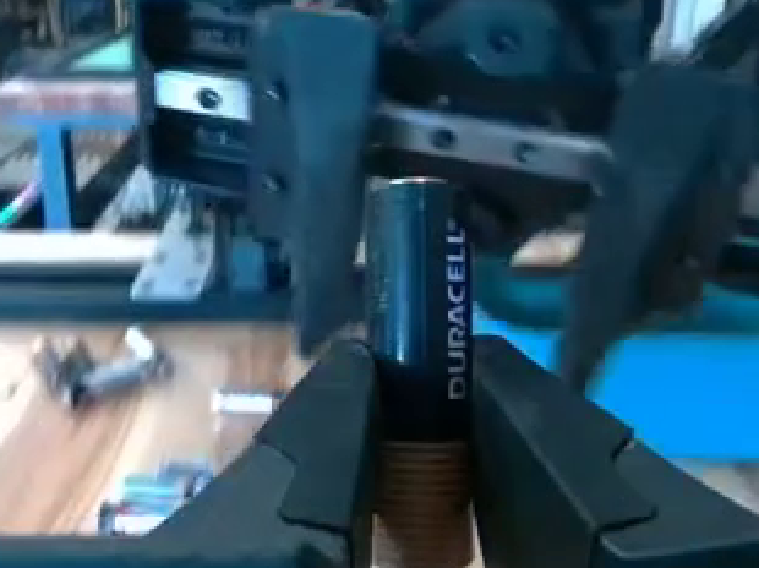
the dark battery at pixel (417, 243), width 12 millimeters
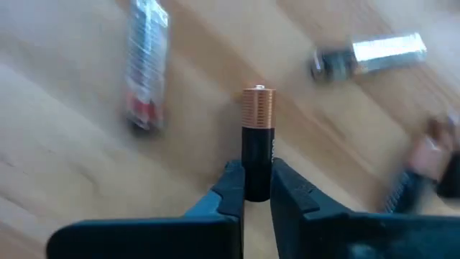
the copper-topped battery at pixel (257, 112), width 13 millimeters
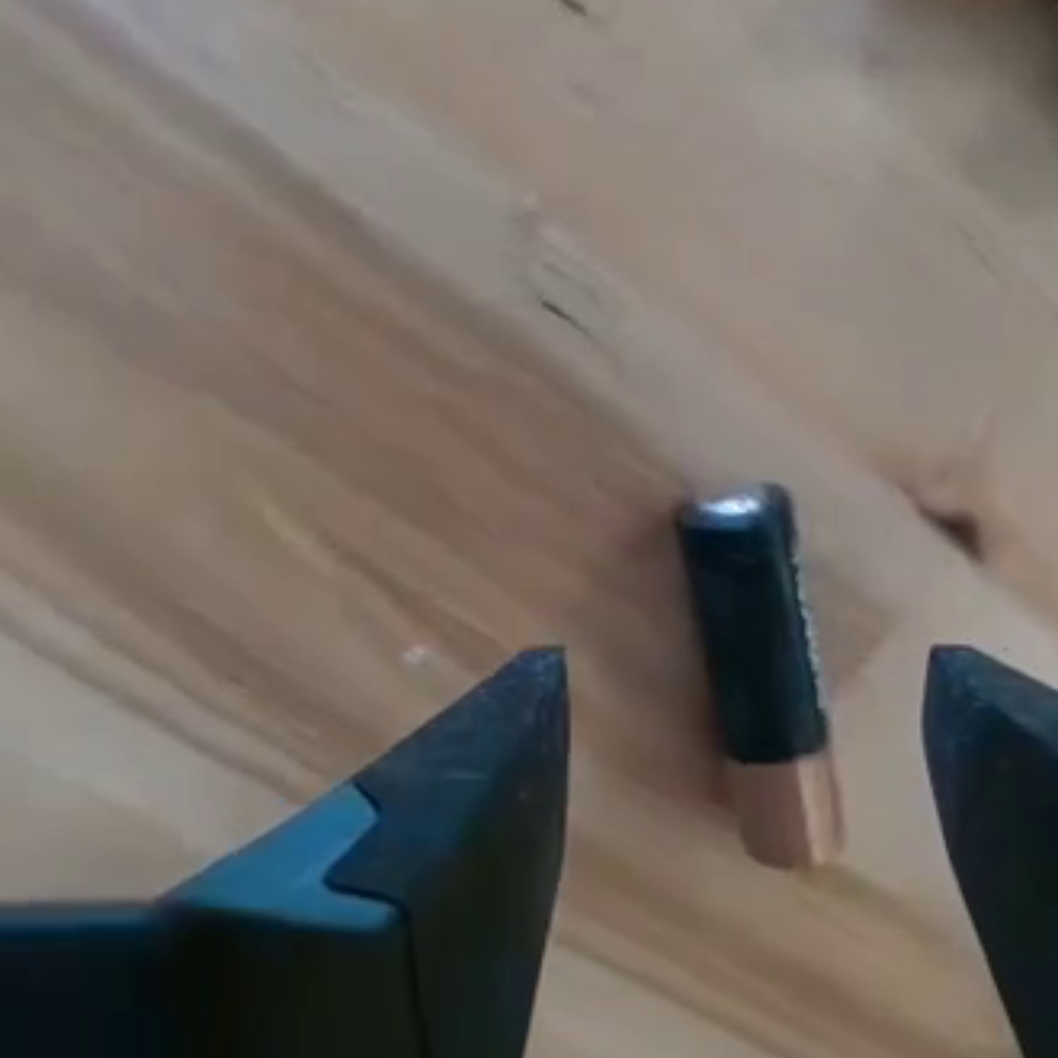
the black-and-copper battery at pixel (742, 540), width 14 millimeters
